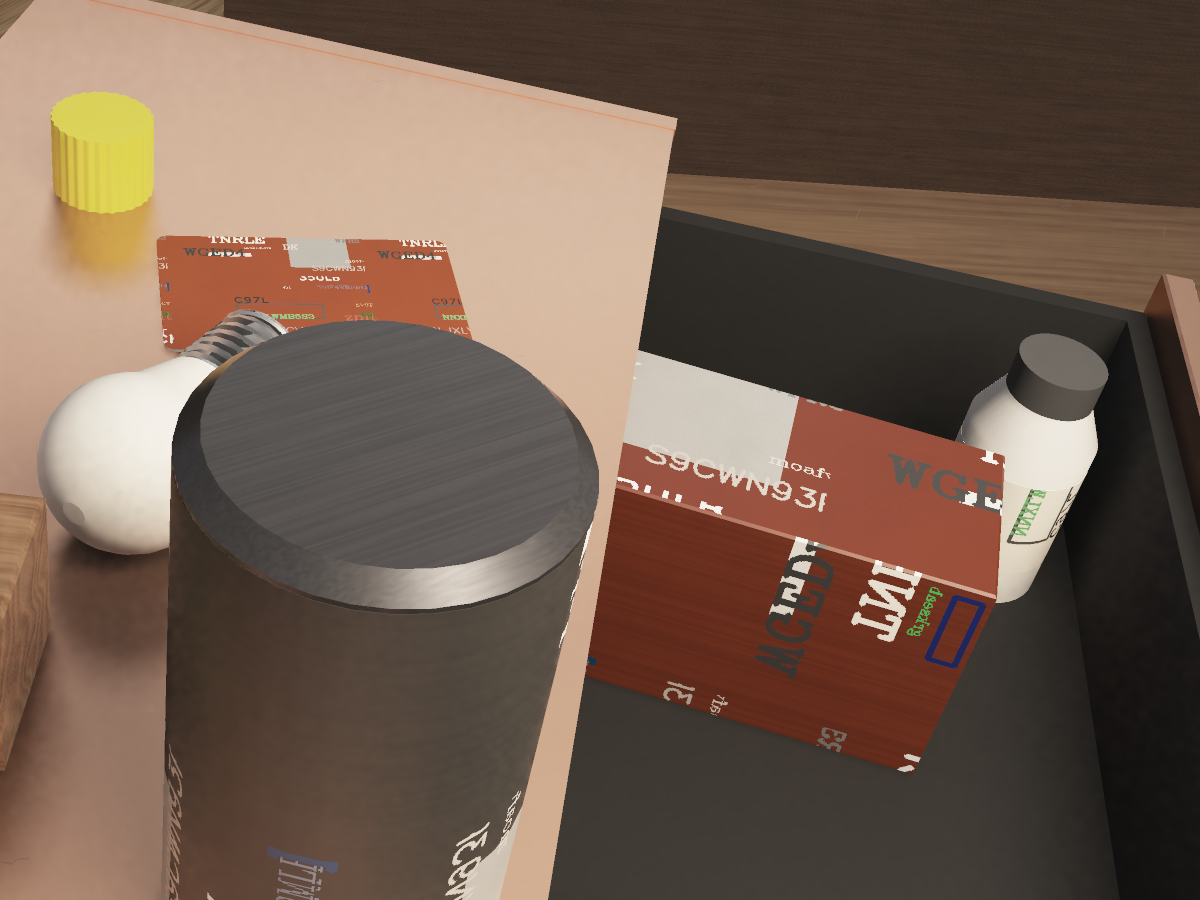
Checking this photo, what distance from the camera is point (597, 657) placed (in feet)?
1.707

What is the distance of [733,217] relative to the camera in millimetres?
976

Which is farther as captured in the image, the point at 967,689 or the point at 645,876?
the point at 967,689

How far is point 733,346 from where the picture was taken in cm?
63.4

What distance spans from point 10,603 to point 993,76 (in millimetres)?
3138

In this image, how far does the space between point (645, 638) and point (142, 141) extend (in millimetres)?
210

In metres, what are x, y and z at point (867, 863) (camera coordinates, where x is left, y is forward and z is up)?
(-0.079, 0.492, -0.122)

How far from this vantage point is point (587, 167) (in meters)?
0.565

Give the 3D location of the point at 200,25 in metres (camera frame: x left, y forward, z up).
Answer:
(0.141, 0.589, 0.150)

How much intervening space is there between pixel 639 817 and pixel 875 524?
11.0 cm

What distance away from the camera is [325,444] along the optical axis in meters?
0.252

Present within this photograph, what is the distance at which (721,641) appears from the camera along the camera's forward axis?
504 mm

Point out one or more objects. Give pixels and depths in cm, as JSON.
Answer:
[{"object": "box", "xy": [794, 563], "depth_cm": 47.9}, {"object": "bottle", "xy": [1037, 446], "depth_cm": 54.6}]

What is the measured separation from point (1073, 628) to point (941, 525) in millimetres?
125

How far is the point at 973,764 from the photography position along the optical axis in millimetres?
529

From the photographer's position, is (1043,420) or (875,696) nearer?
(875,696)

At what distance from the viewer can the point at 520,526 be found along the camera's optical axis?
246 mm

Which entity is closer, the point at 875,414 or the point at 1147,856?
the point at 1147,856
